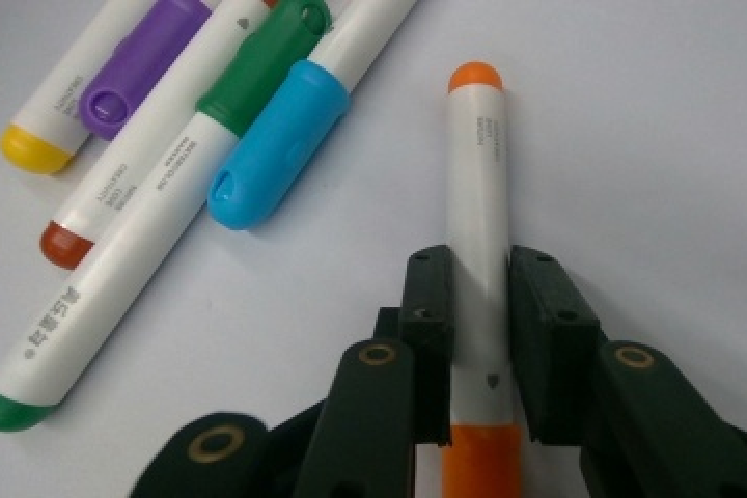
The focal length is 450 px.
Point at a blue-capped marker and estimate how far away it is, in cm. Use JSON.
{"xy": [258, 173], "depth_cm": 11.3}
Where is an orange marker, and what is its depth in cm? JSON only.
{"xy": [480, 459], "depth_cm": 8.2}
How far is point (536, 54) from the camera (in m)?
0.131
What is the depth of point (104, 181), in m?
0.116
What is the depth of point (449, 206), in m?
0.099
